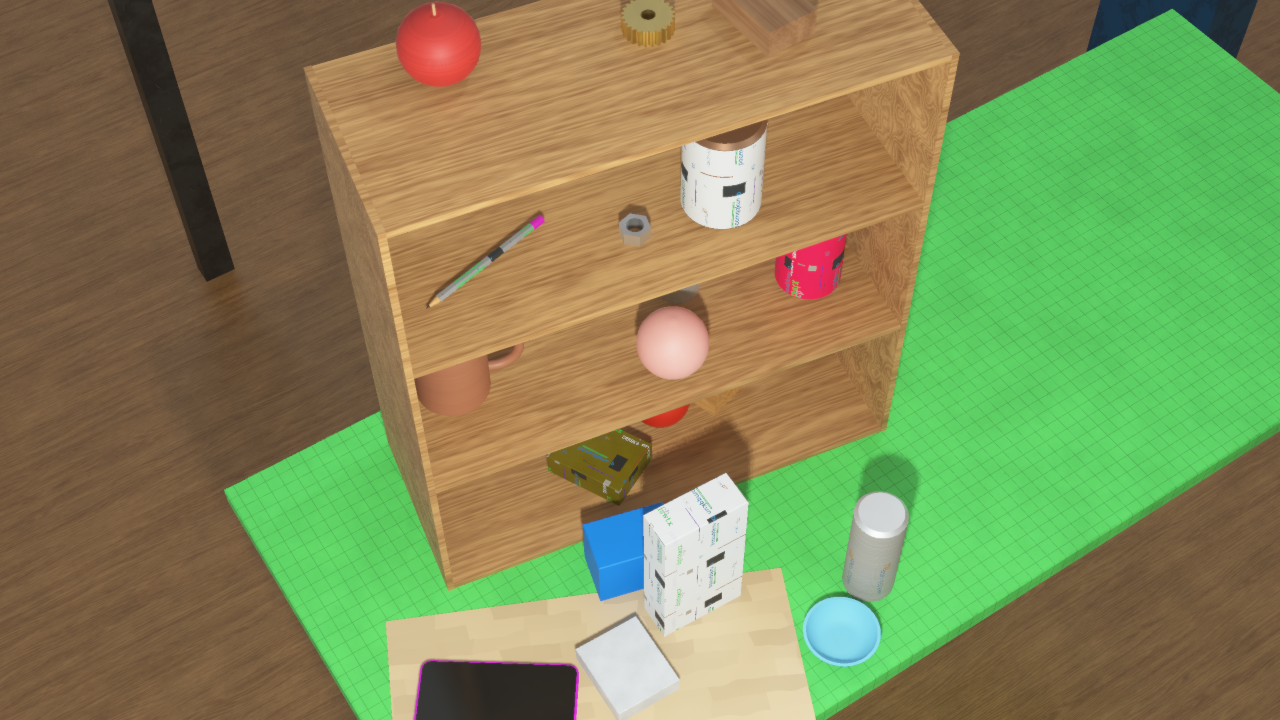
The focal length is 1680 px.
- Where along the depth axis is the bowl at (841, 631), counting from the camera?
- Roughly 1.69 m.
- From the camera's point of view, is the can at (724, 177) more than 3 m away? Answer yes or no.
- No
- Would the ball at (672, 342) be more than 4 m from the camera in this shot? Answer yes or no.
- No
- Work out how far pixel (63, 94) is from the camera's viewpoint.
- Around 3.45 m.
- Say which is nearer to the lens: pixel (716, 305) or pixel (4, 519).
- Closer: pixel (716, 305)
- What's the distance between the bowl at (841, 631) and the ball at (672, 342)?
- Straight line: 0.35 m.
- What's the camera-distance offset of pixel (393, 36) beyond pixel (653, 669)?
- 1.90 m more distance.
